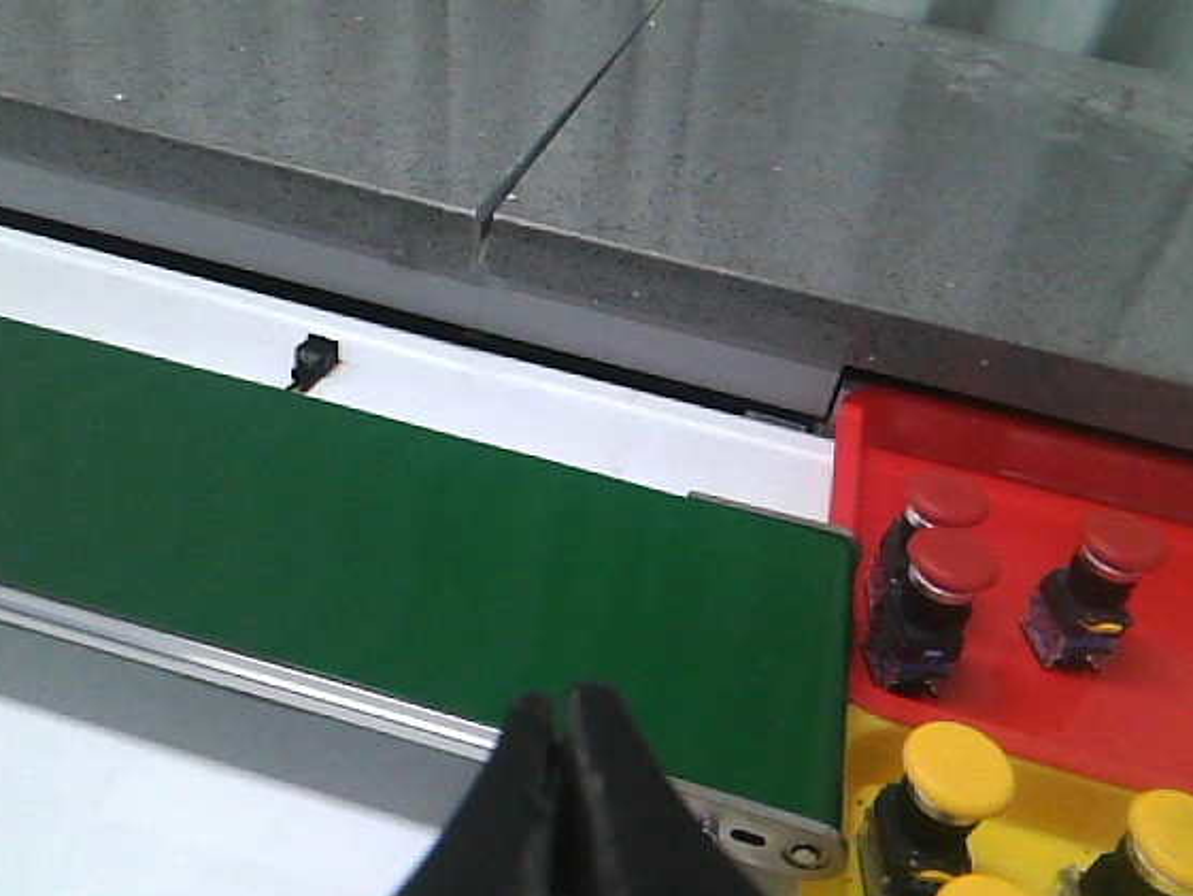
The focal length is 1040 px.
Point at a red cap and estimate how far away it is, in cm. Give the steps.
Location: (943, 494)
Opposite edges: (909, 498), (985, 498)
Size in the image = 985 - 909 = 76 px
True size ≈ 3.5 cm
Depth = focal length × true size / size in the image = 1040 × 3.5 / 76 = 47.9 cm
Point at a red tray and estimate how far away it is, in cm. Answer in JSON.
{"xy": [1155, 722], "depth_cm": 48.5}
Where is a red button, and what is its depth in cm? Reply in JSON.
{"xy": [953, 562], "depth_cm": 44.2}
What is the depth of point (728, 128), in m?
0.75
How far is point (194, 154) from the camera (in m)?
0.62
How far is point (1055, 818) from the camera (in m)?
0.43
